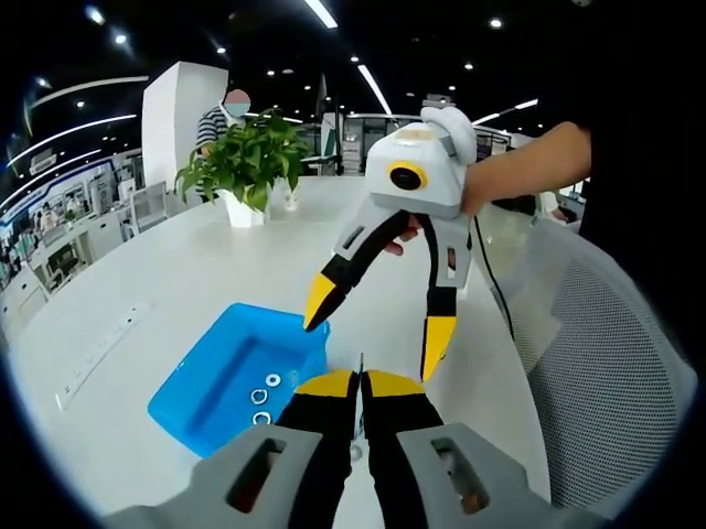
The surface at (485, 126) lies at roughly 471 centimeters from the camera.
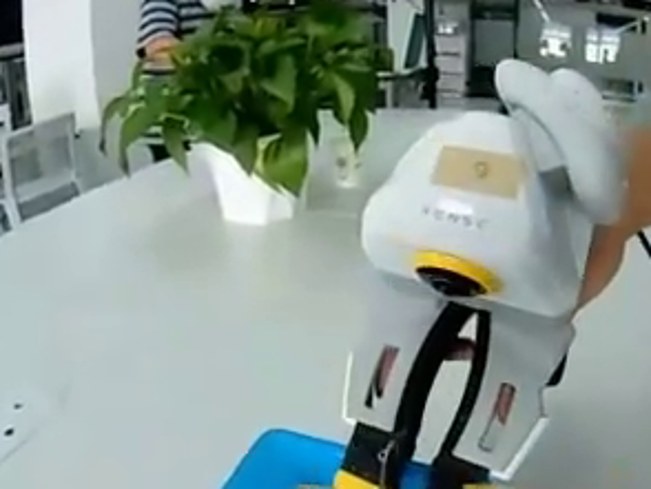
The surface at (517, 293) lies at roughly 13 centimeters from the camera.
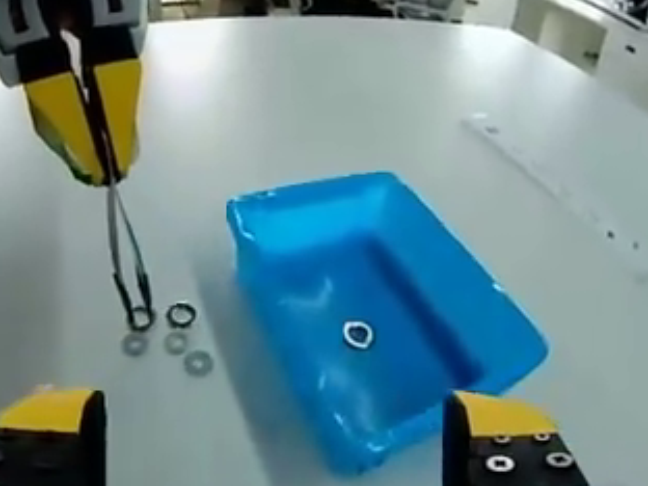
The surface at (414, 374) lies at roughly 24 centimeters from the camera.
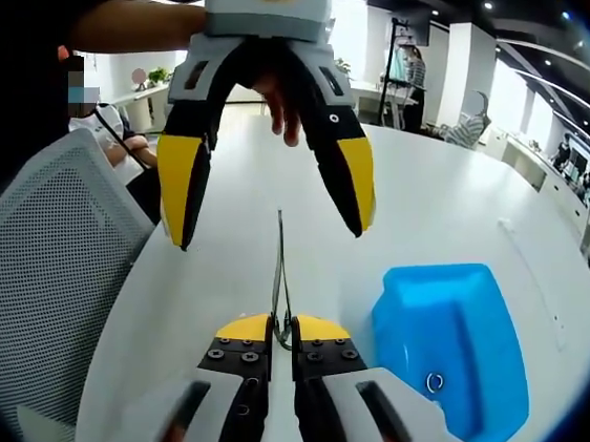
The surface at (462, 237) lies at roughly 26 centimeters from the camera.
